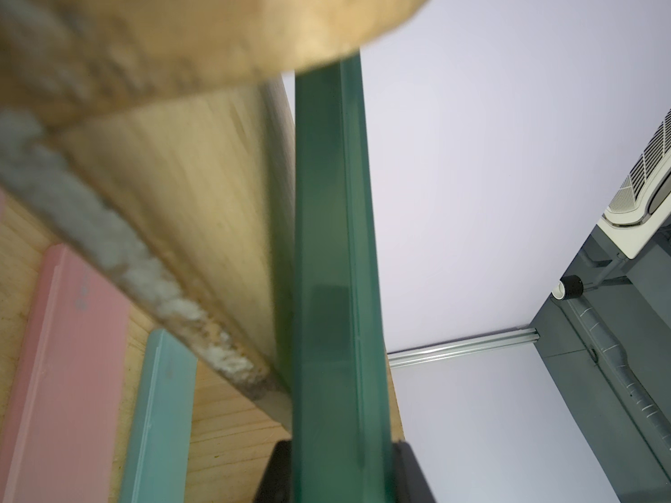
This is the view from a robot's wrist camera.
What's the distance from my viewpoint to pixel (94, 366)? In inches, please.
The depth is 10.3 in.
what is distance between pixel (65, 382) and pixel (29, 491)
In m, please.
Somewhere around 0.064 m.
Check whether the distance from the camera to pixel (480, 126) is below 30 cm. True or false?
false
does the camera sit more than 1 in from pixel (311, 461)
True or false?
true
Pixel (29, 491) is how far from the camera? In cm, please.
Estimated at 19.5 cm.
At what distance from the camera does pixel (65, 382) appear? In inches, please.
Roughly 9.2 in from the viewpoint.
